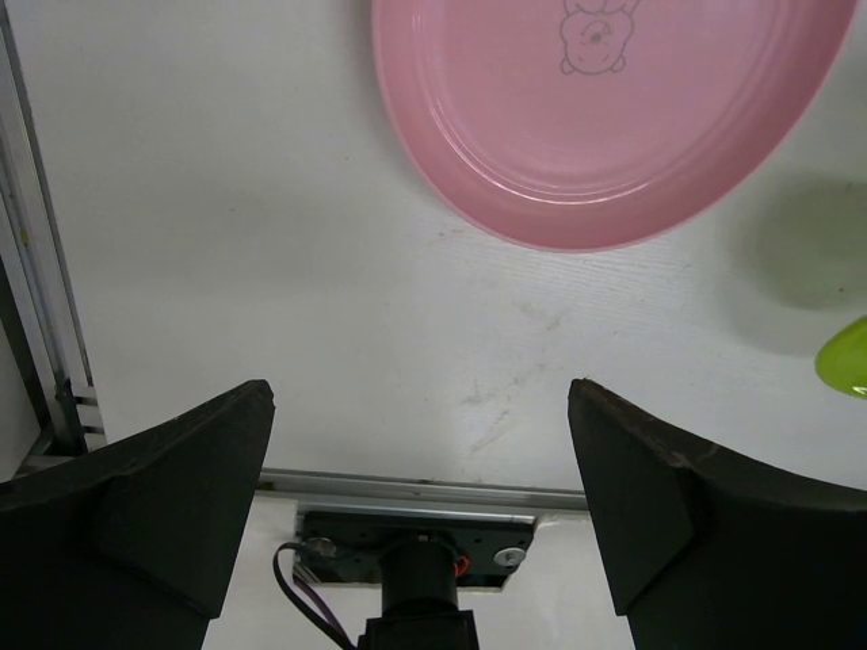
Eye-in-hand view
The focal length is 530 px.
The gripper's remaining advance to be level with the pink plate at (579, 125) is 16.0 centimetres.
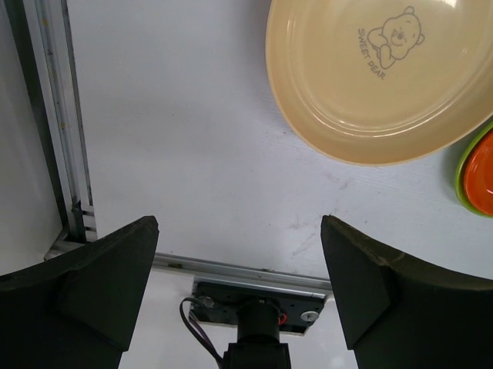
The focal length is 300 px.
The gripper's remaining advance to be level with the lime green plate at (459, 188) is 11.7 centimetres.
